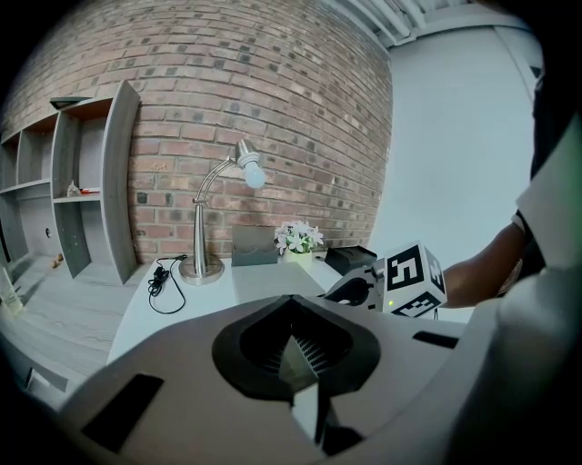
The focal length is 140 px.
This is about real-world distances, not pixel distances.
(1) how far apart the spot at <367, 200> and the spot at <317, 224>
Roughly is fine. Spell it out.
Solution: Four hundred forty-five millimetres
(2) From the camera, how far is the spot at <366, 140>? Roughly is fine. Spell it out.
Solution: Six hundred eighty-seven millimetres
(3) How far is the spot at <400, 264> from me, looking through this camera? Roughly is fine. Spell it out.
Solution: One hundred forty-five millimetres
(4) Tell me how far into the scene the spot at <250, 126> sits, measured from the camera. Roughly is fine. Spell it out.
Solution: Four hundred twenty-two millimetres
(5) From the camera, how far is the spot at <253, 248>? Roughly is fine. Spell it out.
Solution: Four hundred ninety-two millimetres
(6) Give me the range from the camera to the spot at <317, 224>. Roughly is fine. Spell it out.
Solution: Seven hundred eleven millimetres
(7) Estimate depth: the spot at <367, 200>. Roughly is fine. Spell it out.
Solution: Eight hundred forty-nine millimetres
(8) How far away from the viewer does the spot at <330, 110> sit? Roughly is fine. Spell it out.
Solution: Five hundred twenty-seven millimetres
